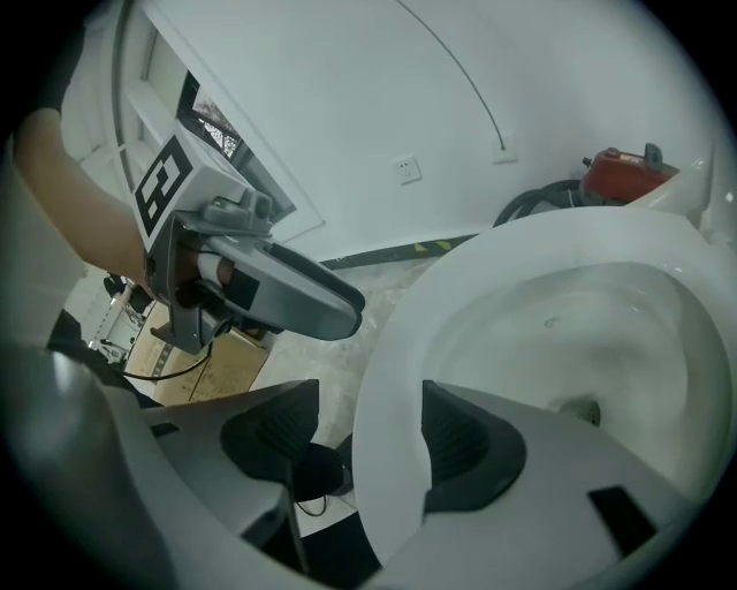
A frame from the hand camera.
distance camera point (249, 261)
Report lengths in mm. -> 78
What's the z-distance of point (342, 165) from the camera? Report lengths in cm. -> 59.9
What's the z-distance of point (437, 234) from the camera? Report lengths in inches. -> 27.5
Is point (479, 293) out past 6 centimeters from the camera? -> yes
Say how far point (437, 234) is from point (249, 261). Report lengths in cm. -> 75.6
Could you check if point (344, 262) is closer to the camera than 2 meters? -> yes
